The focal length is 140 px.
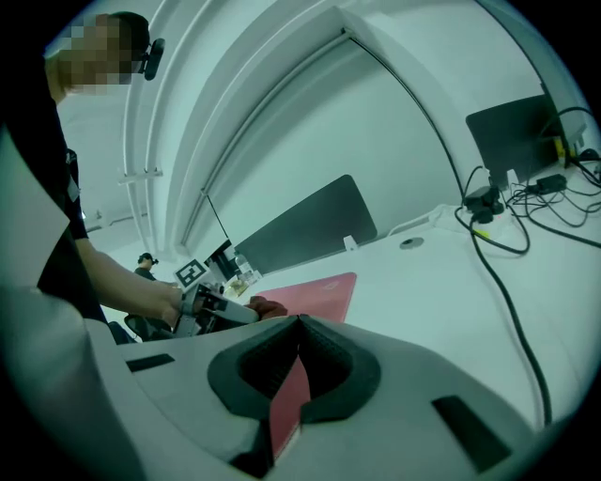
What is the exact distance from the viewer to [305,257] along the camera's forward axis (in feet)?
2.07

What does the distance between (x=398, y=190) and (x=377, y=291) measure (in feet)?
1.85

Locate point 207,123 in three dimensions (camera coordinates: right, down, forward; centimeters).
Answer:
(-69.0, -89.8, 76.1)

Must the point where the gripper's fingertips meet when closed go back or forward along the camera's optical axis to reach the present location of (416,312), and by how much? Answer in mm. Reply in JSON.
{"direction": "forward", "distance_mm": 46}

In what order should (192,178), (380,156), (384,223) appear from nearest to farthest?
1. (380,156)
2. (384,223)
3. (192,178)

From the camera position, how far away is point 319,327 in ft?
0.29

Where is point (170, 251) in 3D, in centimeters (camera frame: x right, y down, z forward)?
(-287.0, 16.7, 252.8)

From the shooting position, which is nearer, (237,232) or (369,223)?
(369,223)

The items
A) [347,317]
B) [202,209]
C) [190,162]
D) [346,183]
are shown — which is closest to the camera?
[347,317]

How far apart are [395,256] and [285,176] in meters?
0.77

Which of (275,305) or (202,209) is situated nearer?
(275,305)

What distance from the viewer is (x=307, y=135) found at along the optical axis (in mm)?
676

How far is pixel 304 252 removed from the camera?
24.54 inches

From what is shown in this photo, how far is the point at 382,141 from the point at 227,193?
1236mm

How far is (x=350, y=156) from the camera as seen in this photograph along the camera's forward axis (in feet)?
2.02

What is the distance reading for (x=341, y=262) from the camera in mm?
459

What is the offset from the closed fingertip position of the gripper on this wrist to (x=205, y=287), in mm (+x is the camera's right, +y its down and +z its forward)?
(-162, 24, 116)

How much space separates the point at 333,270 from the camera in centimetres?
43.7

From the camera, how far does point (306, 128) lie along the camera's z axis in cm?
66.2

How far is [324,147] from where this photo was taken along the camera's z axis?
0.66 metres

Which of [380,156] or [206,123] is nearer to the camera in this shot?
[380,156]

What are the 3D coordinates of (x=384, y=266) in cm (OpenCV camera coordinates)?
(20.0, 5.3, 30.3)

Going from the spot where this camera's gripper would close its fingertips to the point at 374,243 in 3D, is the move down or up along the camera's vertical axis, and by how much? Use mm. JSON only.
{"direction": "up", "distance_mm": 53}

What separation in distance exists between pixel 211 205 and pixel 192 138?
70.2 centimetres

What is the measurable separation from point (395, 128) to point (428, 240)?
55.2 centimetres

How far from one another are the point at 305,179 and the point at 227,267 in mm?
1874

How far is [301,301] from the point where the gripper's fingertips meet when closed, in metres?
0.27
